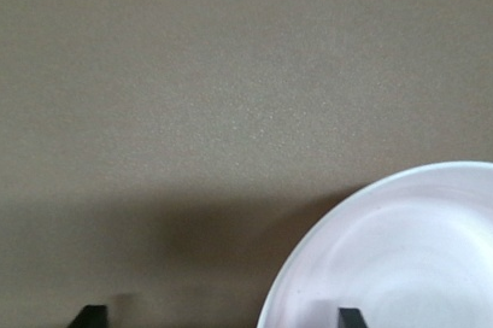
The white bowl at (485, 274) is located 9.4 centimeters from the end effector's fingertips.
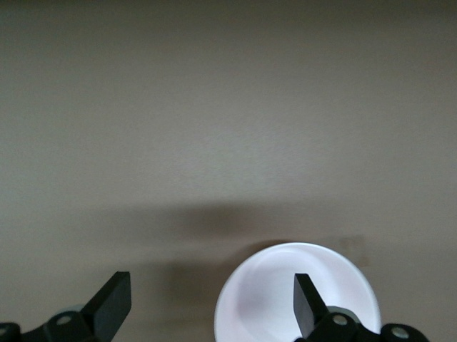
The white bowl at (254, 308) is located 10.5 centimeters from the end effector's fingertips.
